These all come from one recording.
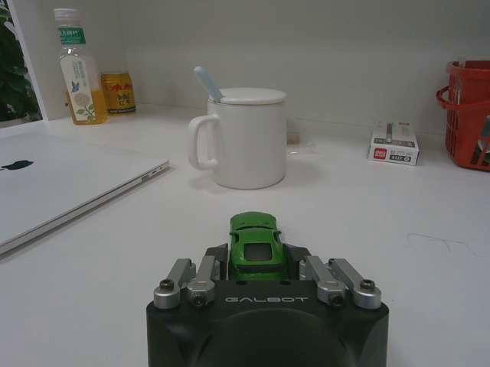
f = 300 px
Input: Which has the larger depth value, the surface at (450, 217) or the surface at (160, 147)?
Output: surface at (160, 147)
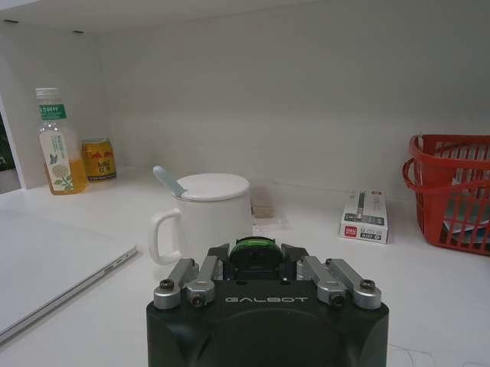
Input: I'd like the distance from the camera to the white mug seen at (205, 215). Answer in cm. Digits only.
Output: 29
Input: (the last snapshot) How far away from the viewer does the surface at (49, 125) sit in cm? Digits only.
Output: 56
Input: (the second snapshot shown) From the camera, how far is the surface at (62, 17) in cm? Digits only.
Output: 56
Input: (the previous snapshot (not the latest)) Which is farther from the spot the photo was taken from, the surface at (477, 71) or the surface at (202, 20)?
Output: surface at (202, 20)
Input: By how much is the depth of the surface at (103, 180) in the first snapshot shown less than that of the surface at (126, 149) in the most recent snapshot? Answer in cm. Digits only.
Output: 48
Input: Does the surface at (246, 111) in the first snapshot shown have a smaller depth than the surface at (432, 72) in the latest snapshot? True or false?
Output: True.
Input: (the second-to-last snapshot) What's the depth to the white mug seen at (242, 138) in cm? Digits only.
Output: 30
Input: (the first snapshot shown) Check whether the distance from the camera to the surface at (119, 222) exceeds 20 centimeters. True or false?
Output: True.
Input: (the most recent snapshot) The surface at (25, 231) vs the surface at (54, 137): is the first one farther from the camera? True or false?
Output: False.
